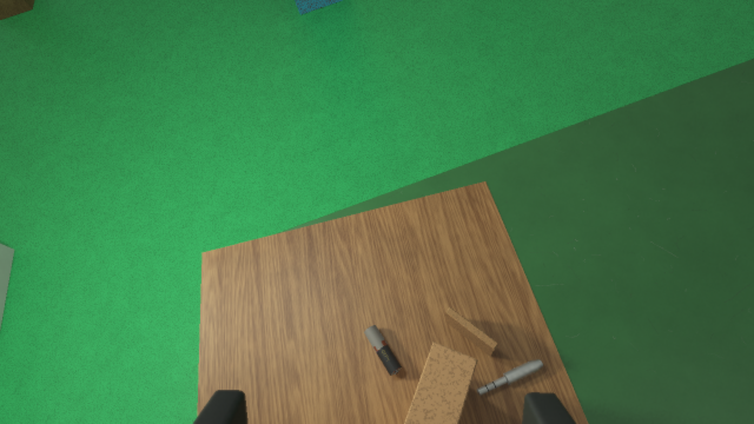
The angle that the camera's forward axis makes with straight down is 30 deg.
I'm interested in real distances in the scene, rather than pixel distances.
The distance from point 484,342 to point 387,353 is 4 inches.
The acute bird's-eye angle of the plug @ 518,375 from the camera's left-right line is 22 deg.
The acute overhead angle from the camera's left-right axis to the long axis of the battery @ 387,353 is 58 deg.
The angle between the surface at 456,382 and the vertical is 90 deg.
